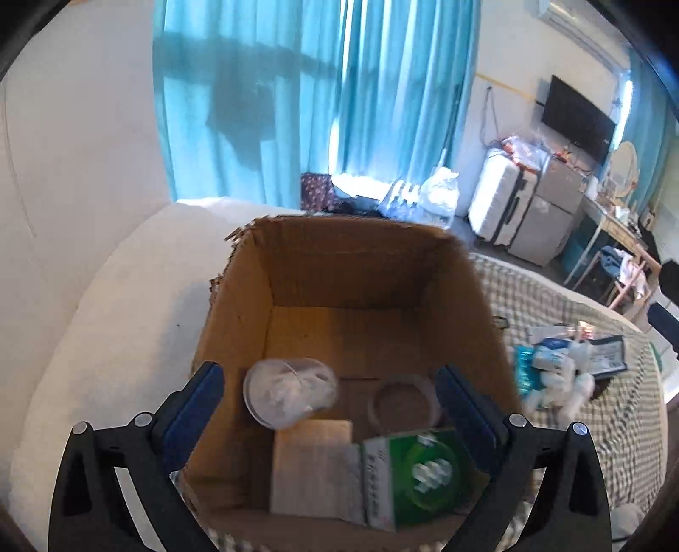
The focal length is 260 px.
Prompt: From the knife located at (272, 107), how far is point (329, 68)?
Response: no knife in this image

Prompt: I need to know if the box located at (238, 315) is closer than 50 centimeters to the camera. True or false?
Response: true

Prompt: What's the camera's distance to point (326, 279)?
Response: 28.8 centimeters

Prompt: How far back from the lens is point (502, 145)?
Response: 129.5 centimeters

